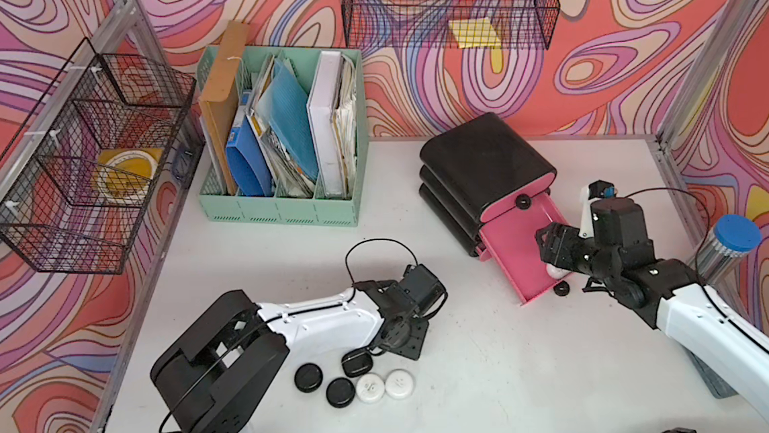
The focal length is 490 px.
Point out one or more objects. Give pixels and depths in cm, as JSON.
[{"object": "blue folder", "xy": [250, 169], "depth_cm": 95.3}, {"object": "white oblong earphone case", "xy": [425, 403], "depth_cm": 83.8}, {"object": "teal plastic folder", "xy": [283, 97], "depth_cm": 94.7}, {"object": "brown cardboard folder", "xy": [219, 100], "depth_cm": 82.1}, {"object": "green file organizer box", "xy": [342, 210], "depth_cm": 102.6}, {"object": "white binder", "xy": [321, 110], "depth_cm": 91.6}]
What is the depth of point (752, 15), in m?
0.962
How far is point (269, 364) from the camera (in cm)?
45.1
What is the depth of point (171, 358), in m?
0.479
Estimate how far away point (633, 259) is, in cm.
64.2
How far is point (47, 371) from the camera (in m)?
0.762
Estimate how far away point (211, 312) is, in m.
0.491
